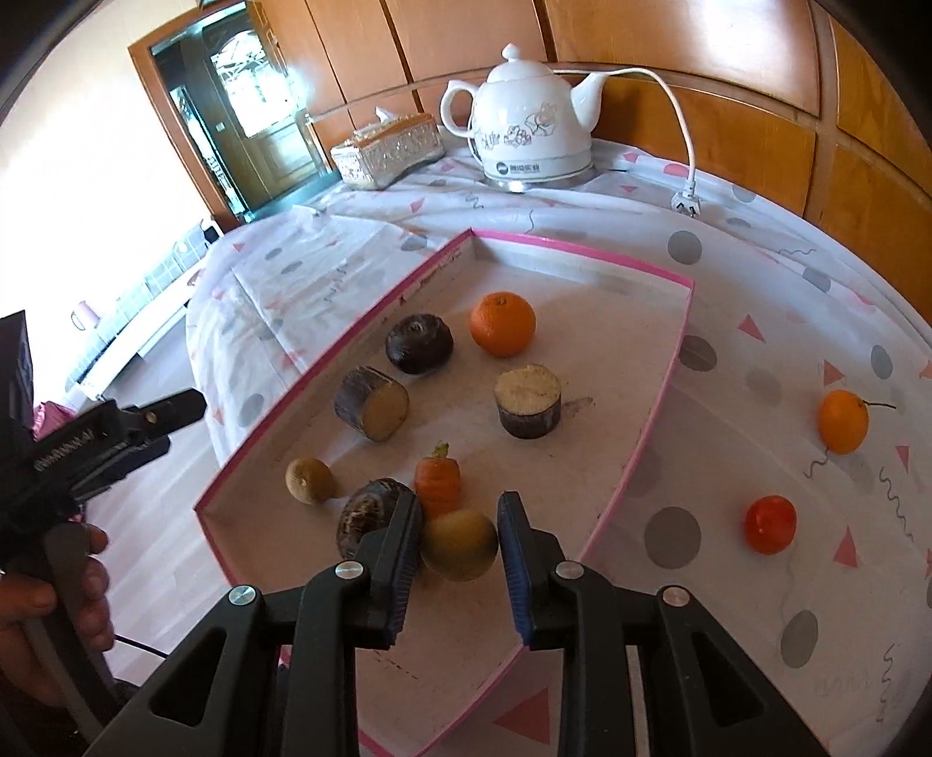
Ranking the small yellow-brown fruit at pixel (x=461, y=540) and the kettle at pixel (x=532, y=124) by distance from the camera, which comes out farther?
kettle
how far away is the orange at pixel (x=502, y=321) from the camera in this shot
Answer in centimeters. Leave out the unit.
19.9
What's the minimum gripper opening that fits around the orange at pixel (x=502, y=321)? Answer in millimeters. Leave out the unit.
38
